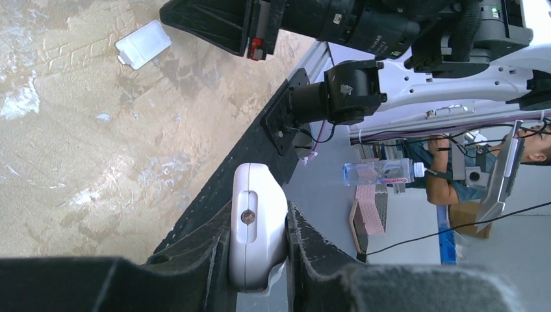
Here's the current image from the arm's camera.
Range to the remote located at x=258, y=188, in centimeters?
About 10.5 centimeters from the camera.

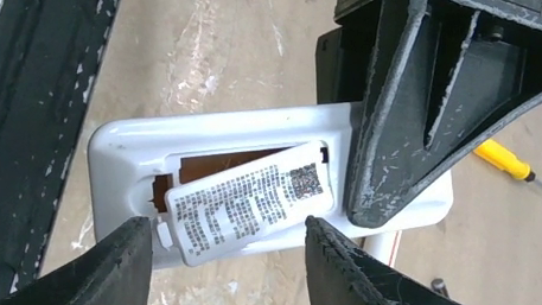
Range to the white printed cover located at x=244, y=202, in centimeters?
About 16.2 centimeters from the camera.

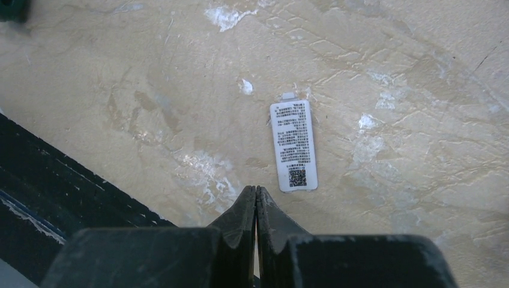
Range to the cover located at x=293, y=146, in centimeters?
About 16.2 centimeters from the camera.

